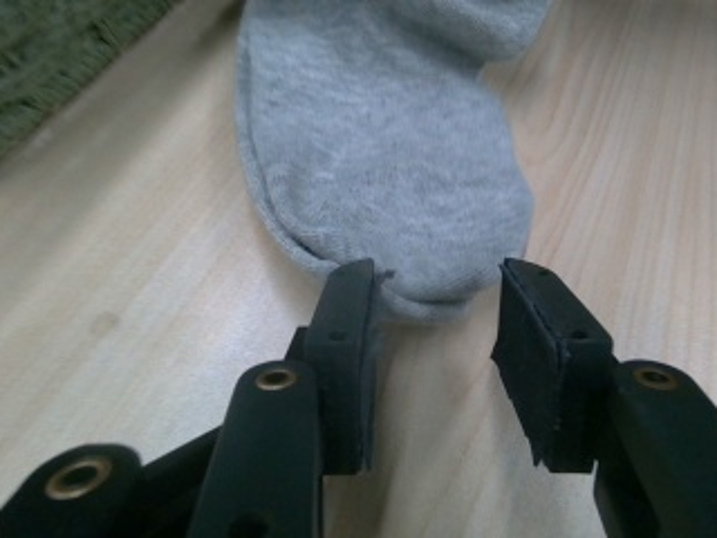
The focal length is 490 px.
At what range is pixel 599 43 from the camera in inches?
7.19

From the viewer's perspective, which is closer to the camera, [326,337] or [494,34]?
[326,337]

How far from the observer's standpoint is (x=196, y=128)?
14.4 centimetres

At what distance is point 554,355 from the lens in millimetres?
67

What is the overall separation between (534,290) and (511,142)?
8.1 cm

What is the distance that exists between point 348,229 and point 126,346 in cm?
5.7

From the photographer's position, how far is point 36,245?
12.3cm

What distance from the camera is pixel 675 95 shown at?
0.173 meters

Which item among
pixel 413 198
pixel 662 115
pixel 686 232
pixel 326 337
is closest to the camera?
pixel 326 337

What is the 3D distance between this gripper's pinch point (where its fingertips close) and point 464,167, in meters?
0.042

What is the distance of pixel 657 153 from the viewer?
6.21 inches

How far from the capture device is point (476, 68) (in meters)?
0.163

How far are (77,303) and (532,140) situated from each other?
137mm

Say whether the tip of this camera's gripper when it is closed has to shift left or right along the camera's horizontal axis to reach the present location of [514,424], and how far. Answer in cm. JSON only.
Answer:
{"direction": "right", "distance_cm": 1.9}

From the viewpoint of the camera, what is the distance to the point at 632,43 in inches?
7.28

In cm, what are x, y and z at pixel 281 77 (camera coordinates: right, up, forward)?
(-2.2, 5.5, 14.2)

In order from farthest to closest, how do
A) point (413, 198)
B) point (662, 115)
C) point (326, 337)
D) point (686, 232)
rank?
point (662, 115) → point (686, 232) → point (413, 198) → point (326, 337)

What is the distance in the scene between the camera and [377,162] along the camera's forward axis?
12.8cm

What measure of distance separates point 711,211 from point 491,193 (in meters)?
0.081

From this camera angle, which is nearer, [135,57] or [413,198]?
[413,198]

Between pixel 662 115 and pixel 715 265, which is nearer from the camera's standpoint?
pixel 715 265

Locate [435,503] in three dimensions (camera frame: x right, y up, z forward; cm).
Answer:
(1.7, -5.0, 10.2)

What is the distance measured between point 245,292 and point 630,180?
0.124m

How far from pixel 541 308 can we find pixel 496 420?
0.151 ft

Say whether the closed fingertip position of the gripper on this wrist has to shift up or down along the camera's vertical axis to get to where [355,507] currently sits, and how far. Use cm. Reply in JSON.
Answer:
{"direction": "down", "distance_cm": 4.2}

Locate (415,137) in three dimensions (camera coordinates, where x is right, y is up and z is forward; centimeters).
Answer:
(1.6, 3.7, 13.7)

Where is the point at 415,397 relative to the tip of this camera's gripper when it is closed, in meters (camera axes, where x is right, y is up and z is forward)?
(-0.004, -0.023, 0.000)
